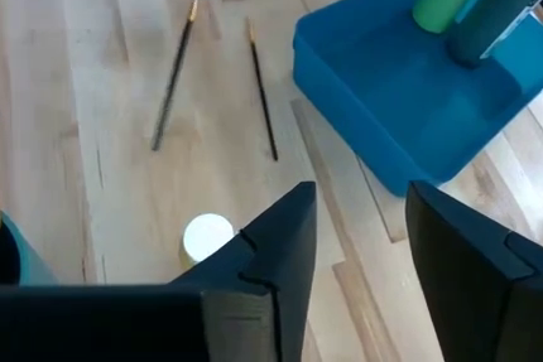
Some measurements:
> Tell me how far the end effector's fingertips are from the brush @ (250,28).
34.7 centimetres
